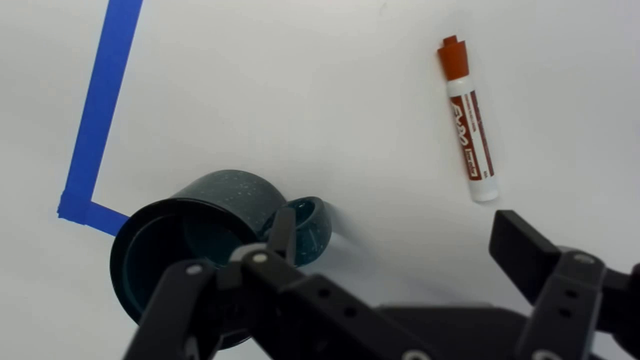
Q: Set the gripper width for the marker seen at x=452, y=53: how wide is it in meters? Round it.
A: Just about 0.02 m.
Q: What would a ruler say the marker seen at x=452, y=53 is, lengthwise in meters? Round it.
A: Somewhere around 0.13 m.
